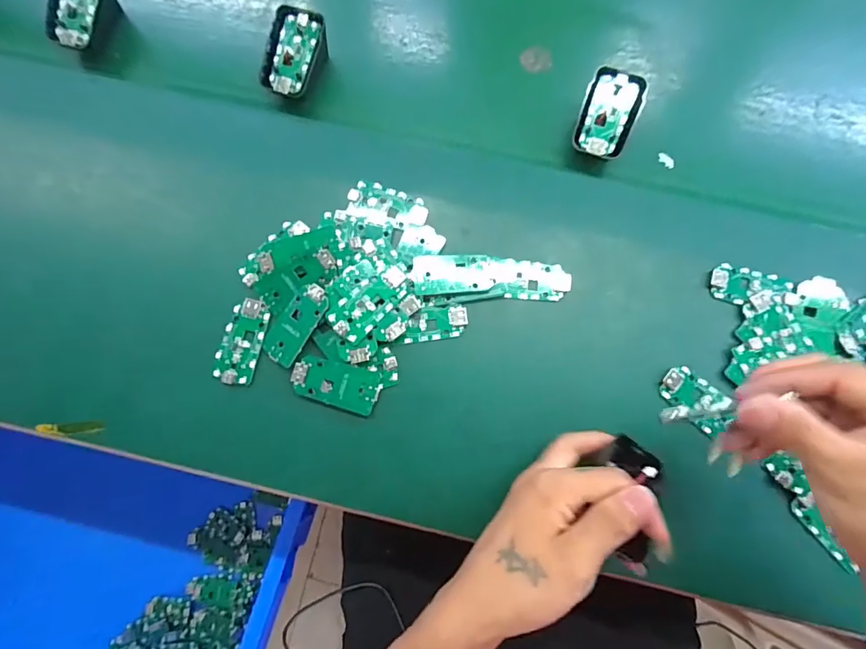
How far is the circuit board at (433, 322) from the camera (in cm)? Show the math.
Edges: (406, 327), (468, 320)
True span ≈ 4.8 cm
Apparent span = √((468 - 406)² + (327 - 320)²) = 62 px
Focal length ≈ 450 px
Depth = focal length · true span / apparent span = 450 · 4.8 / 62 = 34.8 cm
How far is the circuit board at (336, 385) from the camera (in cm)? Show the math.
Edges: (292, 369), (378, 397)
True span ≈ 6.8 cm
Apparent span = √((378 - 292)² + (397 - 369)²) = 90 px
Depth = focal length · true span / apparent span = 450 · 6.8 / 90 = 34.0 cm
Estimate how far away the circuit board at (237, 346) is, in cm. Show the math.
Edges: (254, 298), (227, 385)
True span ≈ 6.9 cm
Apparent span = √((254 - 227)² + (385 - 298)²) = 91 px
Depth = focal length · true span / apparent span = 450 · 6.9 / 91 = 34.1 cm
